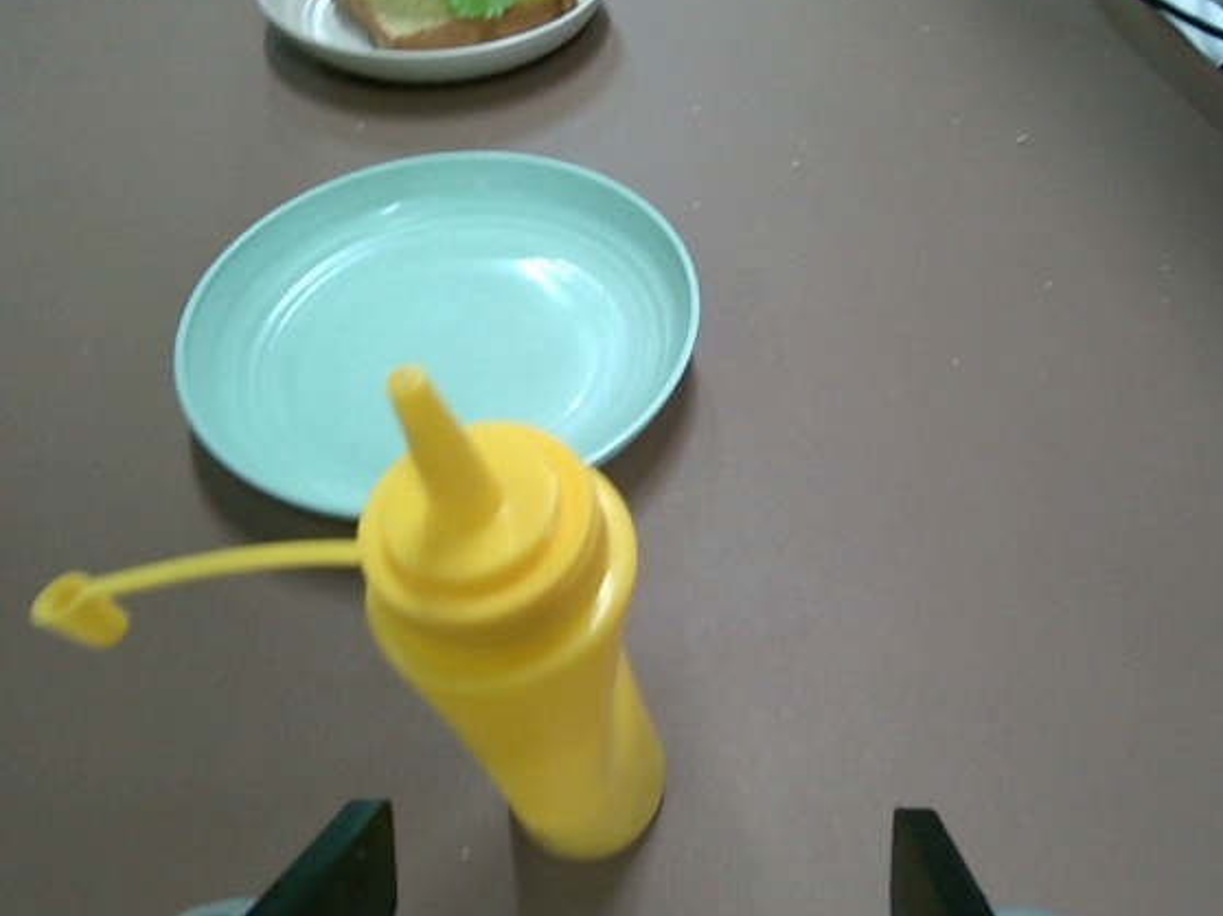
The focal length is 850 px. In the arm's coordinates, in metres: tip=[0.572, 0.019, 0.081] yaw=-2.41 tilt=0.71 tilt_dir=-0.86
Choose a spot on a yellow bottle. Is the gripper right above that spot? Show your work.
Yellow bottle: pixel (494, 546)
Going straight down, the gripper lands at: (663, 903)
Gap right in the image ~ -0.021 m
Gap up in the image ~ 0.026 m
Image right, in the arm's axes = (cos(yaw), sin(yaw)) = (cos(-2.41), sin(-2.41)) = (-0.744, -0.668)
Image up, in the arm's axes = (-sin(yaw), cos(yaw)) = (0.668, -0.744)
Move = gap right * image right + gap up * image up = -0.021 * (-0.744, -0.668) + 0.026 * (0.668, -0.744) = (0.033, -0.005) m
Target = tip + move = (0.572, 0.019) + (0.033, -0.005) = (0.605, 0.014) m
Distance to move = sqrt(0.033**2 + (-0.005)**2) = 0.033 m
Lined up (within 0.02 m)? 0.033 >= 0.02, so no
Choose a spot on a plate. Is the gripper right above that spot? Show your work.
Plate: pixel (518, 277)
Going straight down, the gripper lands at: (663, 903)
Gap right in the image ~ -0.066 m
Gap up in the image ~ 0.250 m
Image right, in the arm's axes = (cos(yaw), sin(yaw)) = (cos(-2.41), sin(-2.41)) = (-0.744, -0.668)
Image up, in the arm's axes = (-sin(yaw), cos(yaw)) = (0.668, -0.744)
Move = gap right * image right + gap up * image up = -0.066 * (-0.744, -0.668) + 0.250 * (0.668, -0.744) = (0.216, -0.142) m
Target = tip + move = (0.572, 0.019) + (0.216, -0.142) = (0.788, -0.123) m
Distance to move = sqrt(0.216**2 + (-0.142)**2) = 0.258 m
Lined up (within 0.02 m)? 0.258 >= 0.02, so no
